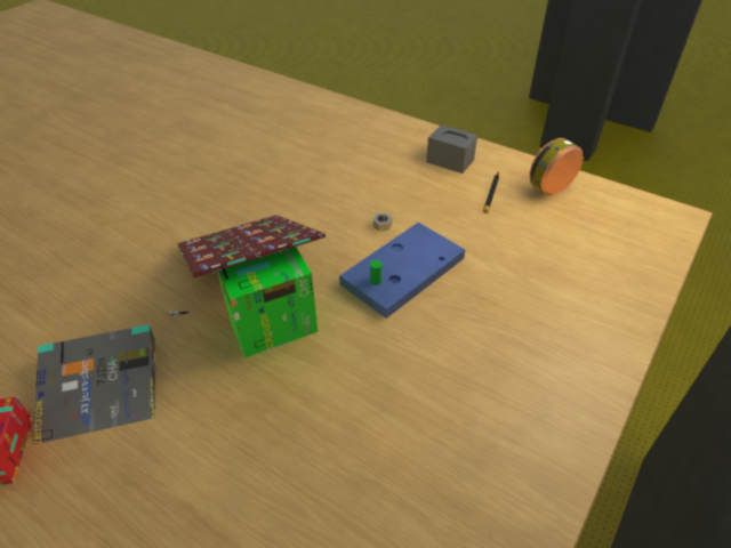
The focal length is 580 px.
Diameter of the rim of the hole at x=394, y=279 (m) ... 0.016 m
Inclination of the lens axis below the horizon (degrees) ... 44 degrees
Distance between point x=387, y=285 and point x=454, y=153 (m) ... 0.314 m
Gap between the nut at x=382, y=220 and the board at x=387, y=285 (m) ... 0.032 m
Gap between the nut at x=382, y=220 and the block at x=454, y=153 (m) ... 0.172 m
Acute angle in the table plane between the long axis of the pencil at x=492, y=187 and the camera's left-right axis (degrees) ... 71 degrees
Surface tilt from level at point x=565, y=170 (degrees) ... 90 degrees
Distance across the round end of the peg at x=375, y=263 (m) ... 0.015 m
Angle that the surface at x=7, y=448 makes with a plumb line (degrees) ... 0 degrees
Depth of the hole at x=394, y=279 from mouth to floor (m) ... 0.007 m
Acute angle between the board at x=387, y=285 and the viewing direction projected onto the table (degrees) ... 46 degrees
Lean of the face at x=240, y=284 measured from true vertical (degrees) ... 90 degrees
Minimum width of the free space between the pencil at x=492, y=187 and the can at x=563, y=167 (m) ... 0.052 m
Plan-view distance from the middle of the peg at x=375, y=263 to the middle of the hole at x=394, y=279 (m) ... 0.025 m
